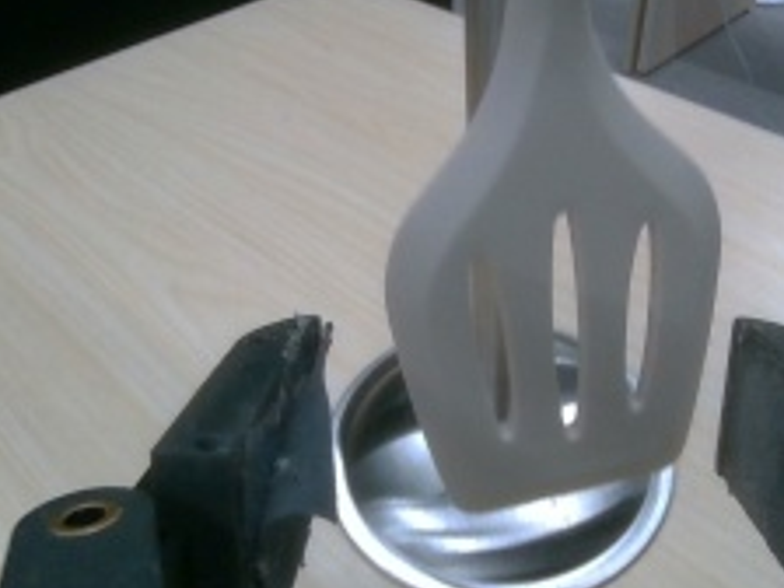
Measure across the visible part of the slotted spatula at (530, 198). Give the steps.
Actual size ~ 5.8 cm
Edge pixels: (401, 227), (688, 164)
Apparent size = sqrt((688 - 401)**2 + (227 - 164)**2) = 294 px
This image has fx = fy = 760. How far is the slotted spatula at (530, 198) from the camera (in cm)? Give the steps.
Distance from the camera = focal length * actual size / apparent size = 760 * 5.8 / 294 = 15.0 cm
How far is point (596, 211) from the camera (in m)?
0.149
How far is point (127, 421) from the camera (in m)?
0.342
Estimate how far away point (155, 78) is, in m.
0.571
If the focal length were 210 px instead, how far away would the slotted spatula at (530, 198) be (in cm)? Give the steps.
Distance from the camera = focal length * actual size / apparent size = 210 * 5.8 / 294 = 4.1 cm
